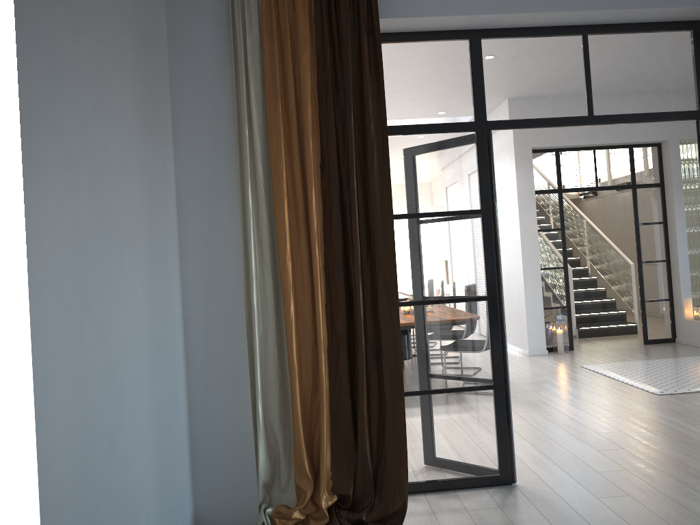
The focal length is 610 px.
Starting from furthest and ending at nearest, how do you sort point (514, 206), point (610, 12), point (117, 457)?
point (514, 206) > point (610, 12) > point (117, 457)

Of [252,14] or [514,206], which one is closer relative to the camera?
[252,14]

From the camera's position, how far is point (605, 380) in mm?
6142

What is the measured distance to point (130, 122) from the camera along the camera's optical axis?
248 cm

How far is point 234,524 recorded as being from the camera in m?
3.24

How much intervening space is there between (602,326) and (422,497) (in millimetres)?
6548

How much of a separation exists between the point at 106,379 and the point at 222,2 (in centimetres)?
221

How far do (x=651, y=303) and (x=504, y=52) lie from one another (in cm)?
583

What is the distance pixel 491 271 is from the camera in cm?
358

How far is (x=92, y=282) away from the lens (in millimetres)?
1940

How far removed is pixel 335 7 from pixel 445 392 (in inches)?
88.7

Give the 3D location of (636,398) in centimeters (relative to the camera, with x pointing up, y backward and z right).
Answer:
(-134, -536, 253)

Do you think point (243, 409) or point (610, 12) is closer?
point (243, 409)

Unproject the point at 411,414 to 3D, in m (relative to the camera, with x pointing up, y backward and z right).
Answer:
(-0.98, -3.54, 0.36)

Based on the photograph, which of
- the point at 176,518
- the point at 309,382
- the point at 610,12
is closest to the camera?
the point at 176,518

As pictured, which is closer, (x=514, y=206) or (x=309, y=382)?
(x=309, y=382)

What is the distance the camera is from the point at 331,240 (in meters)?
3.22

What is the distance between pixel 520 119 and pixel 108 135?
7.86 feet

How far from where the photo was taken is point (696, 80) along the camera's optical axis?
370cm

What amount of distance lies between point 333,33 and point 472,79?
90cm

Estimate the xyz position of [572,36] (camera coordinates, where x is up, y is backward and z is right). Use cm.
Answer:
(127, -366, 135)

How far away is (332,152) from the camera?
3.23 metres

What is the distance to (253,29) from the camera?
3281 millimetres
